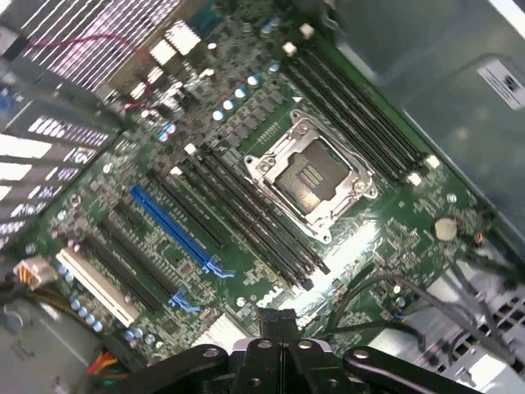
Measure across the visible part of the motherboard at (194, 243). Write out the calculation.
Actual size: about 31.9 cm
Edge pixels: (97, 332), (369, 85)
Size in the image = sqrt((369 - 97)^2 + (332 - 85)^2) = 367 px
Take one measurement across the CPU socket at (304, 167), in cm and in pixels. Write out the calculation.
Actual size: about 8.3 cm
Edge pixels: (277, 141), (348, 209)
Size in the image = sqrt((348 - 277)^2 + (209 - 141)^2) = 98 px
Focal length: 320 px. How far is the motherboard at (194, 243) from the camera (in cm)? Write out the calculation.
Distance = focal length * actual size / size in the image = 320 * 31.9 / 367 = 27.8 cm
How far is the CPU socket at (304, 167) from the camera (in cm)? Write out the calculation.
Distance = focal length * actual size / size in the image = 320 * 8.3 / 98 = 27.1 cm
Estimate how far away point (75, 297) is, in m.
0.29
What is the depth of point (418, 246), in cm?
28.2
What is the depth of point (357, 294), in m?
0.28
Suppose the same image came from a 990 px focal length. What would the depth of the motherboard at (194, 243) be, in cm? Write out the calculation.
Distance = focal length * actual size / size in the image = 990 * 31.9 / 367 = 86.1 cm
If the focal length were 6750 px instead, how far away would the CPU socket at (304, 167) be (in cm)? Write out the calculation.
Distance = focal length * actual size / size in the image = 6750 * 8.3 / 98 = 571.7 cm
